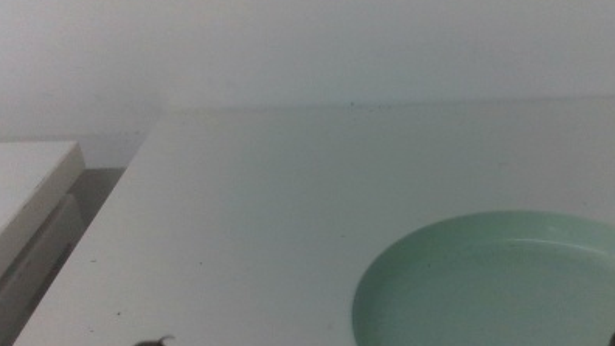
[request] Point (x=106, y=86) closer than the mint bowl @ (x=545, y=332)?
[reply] No.
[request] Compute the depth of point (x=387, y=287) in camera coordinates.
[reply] 40.0 centimeters.
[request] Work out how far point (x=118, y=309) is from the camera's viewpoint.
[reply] 41.1 centimeters.
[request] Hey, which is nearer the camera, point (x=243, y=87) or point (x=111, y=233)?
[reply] Point (x=111, y=233).
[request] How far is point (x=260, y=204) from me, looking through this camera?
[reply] 50.2 centimeters.
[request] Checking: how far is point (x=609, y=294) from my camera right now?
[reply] 37.9 centimeters.
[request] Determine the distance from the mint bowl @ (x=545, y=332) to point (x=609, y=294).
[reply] 5.1 centimeters.
